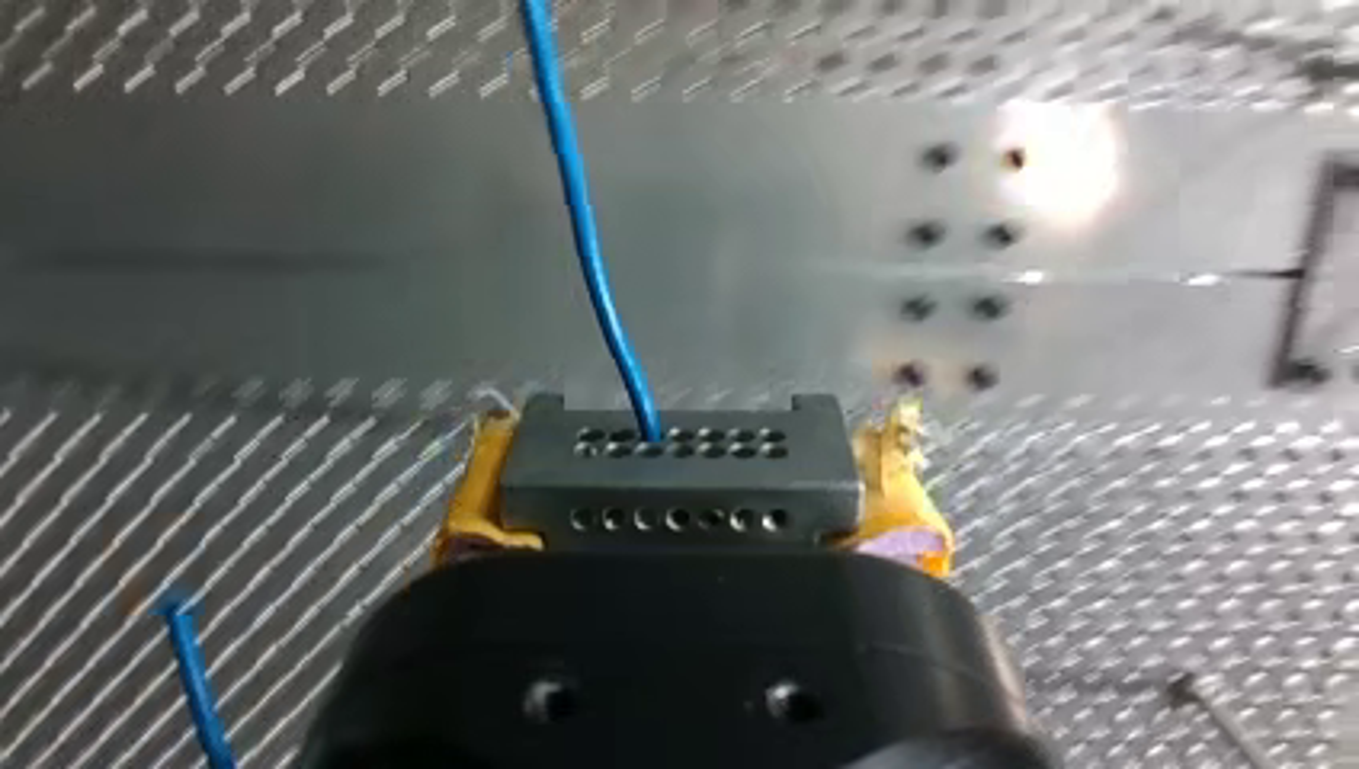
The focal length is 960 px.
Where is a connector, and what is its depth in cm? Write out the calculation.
Pixel: (674, 498)
Edges: (501, 472), (857, 472)
Size in the image = 857 - 501 = 356 px
Real size ~ 4.3 cm
Depth = focal length * real size / size in the image = 960 * 4.3 / 356 = 11.6 cm
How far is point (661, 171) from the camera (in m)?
0.389
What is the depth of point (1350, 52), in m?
0.374
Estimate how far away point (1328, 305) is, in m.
0.404
